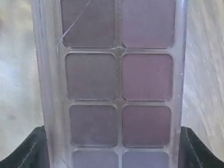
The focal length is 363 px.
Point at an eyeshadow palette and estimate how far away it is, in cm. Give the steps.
Pixel: (112, 31)
Endpoints: (40, 77), (183, 77)
Span in pixels = 183 - 40 = 143 px
Real span ≈ 5.2 cm
Depth = focal length · real span / span in pixels = 363 · 5.2 / 143 = 13.2 cm
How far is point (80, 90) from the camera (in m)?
0.13
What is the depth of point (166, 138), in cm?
13.9
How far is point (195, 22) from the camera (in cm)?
20.2
